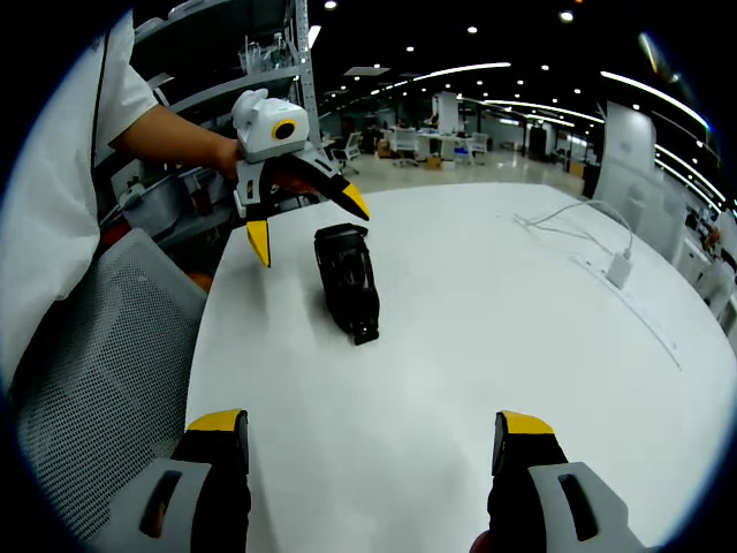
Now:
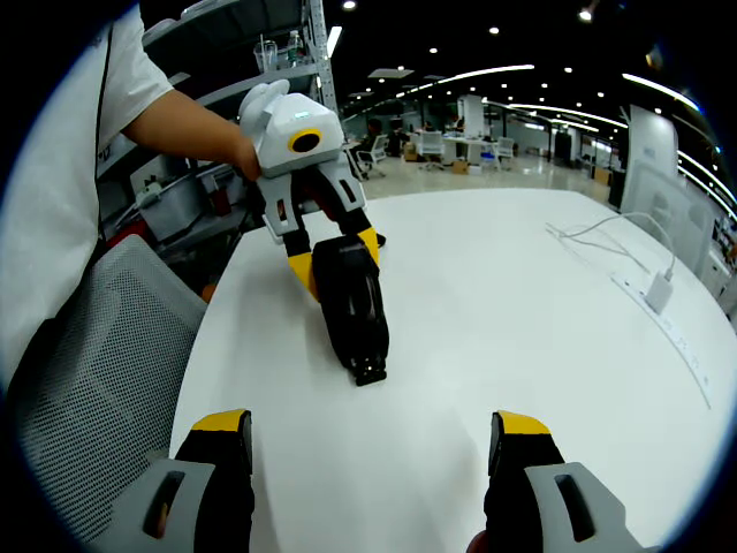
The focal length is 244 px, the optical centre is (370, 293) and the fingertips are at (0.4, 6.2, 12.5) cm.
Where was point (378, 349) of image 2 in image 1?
[370, 313]
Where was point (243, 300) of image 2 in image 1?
[242, 288]
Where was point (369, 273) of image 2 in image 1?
[363, 251]
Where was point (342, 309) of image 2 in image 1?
[343, 279]
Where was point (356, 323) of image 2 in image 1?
[355, 295]
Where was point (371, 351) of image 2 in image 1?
[365, 315]
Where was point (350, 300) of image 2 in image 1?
[350, 272]
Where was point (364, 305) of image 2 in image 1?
[360, 278]
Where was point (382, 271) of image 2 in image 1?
[371, 252]
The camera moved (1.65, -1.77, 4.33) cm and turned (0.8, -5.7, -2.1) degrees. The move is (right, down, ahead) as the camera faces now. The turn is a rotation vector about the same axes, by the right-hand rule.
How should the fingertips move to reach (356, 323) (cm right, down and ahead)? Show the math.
Match in image 1: (355, 295)
Lens distortion: small
Corrected for the turn = (355, 295) rotated by (-0.8, 5.7, 2.1) degrees = (379, 298)
Disparity in y = 298 - 323 = -25 px
Pixels from centre = 298 - 293 = 5 px
Depth = (focal length * move down - pixels from centre * move ahead) / disparity = (244 * (-1.77) - 5 * 4.33) / (-25) = (-431.88 - 21.65) / (-25) = -453.53 / (-25) = 18.1 cm
Right of the camera = (x - centre x) * depth / focal length = (356 - 370) * 18.1 / 244 = -1.0 cm
Down from the camera = (y - centre y) * depth / focal length = (323 - 293) * 18.1 / 244 = 2.2 cm
Offset = (right, down, depth) - fingertips = (-1.0, 2.2, 18.1) - (0.4, 6.2, 12.5) = (-1.4, -4.0, 5.6) cm
If I closed now, would that point be between the fingertips? no
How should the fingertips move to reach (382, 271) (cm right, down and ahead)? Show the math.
Match in image 1: (371, 252)
Lens distortion: too large to triangulate
Depth ≈ 30.5 cm
Right of the camera = (x - centre x) * depth / focal length = (382 - 370) * 30.5 / 244 = 1.5 cm
Down from the camera = (y - centre y) * depth / focal length = (271 - 293) * 30.5 / 244 = -2.8 cm
Offset = (right, down, depth) - fingertips = (1.5, -2.8, 30.5) - (0.4, 6.2, 12.5) = (1.1, -9.0, 18.0) cm
If I closed now, would that point be between the fingertips? no
